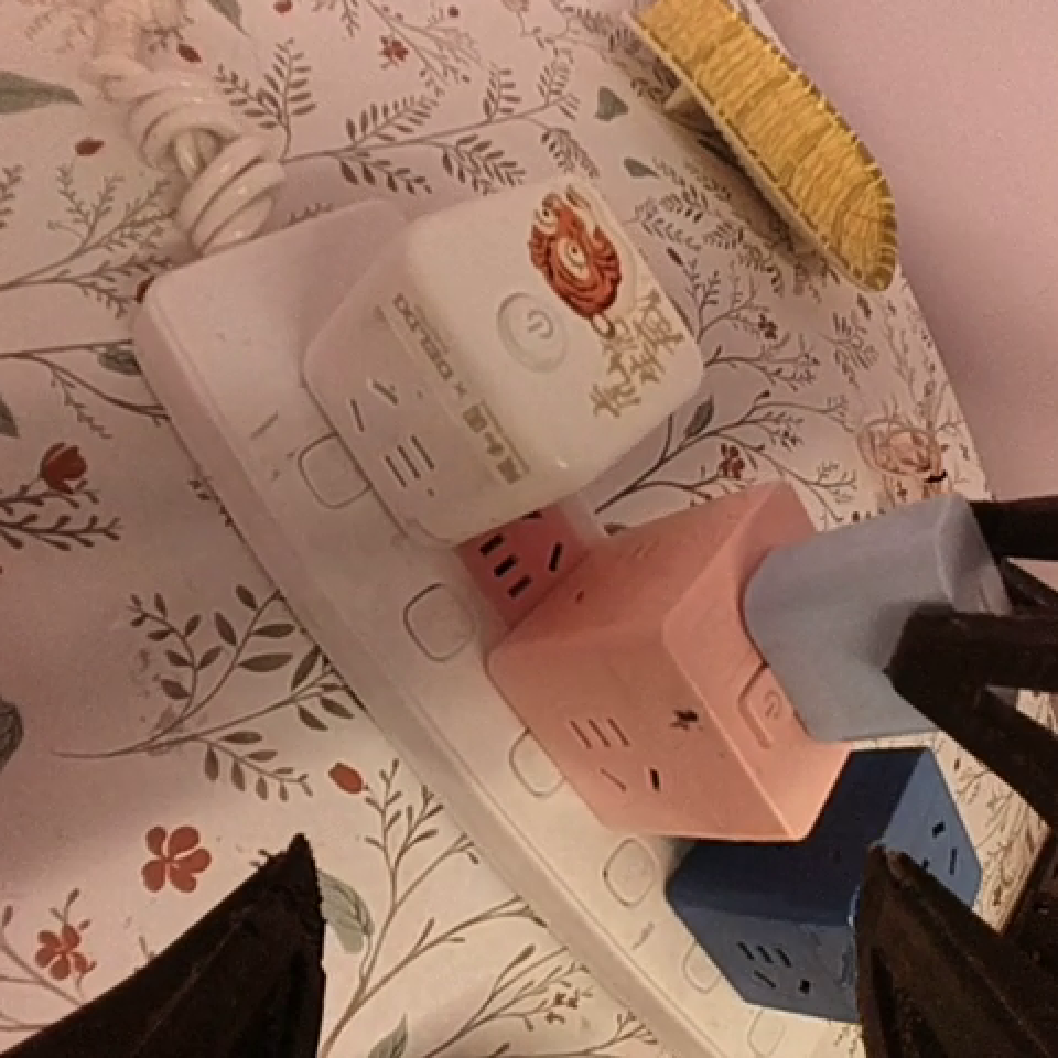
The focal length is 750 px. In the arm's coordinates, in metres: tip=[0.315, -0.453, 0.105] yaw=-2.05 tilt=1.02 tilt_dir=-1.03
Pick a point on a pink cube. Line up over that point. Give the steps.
Pink cube: at (635, 677)
Spot straight below the gripper: (331, 844)
Gap right in the image: about 0.028 m
Gap up in the image: about 0.037 m
Image right, in the arm's axes = (cos(yaw), sin(yaw)) = (cos(-2.05), sin(-2.05)) = (-0.461, -0.887)
Image up, in the arm's axes = (-sin(yaw), cos(yaw)) = (0.887, -0.461)
Move = gap right * image right + gap up * image up = 0.028 * (-0.461, -0.887) + 0.037 * (0.887, -0.461) = (0.020, -0.042) m
Target = tip + move = (0.315, -0.453) + (0.020, -0.042) = (0.335, -0.495) m
Distance to move = sqrt(0.020^2 + (-0.042)^2) = 0.047 m
Lined up to begin with (within 0.02 m)? 0.047 >= 0.02, so no
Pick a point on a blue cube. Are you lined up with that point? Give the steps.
Blue cube: at (768, 909)
Spot straight below the gripper: (331, 844)
Gap right in the image: about 0.082 m
Gap up in the image: about -0.015 m
Image right, in the arm's axes = (cos(yaw), sin(yaw)) = (cos(-2.05), sin(-2.05)) = (-0.461, -0.887)
Image up, in the arm's axes = (-sin(yaw), cos(yaw)) = (0.887, -0.461)
Move = gap right * image right + gap up * image up = 0.082 * (-0.461, -0.887) + (-0.015) * (0.887, -0.461) = (-0.051, -0.066) m
Target = tip + move = (0.315, -0.453) + (-0.051, -0.066) = (0.264, -0.519) m
Distance to move = sqrt((-0.051)^2 + (-0.066)^2) = 0.083 m
Lined up (within 0.02 m)? 0.083 >= 0.02, so no
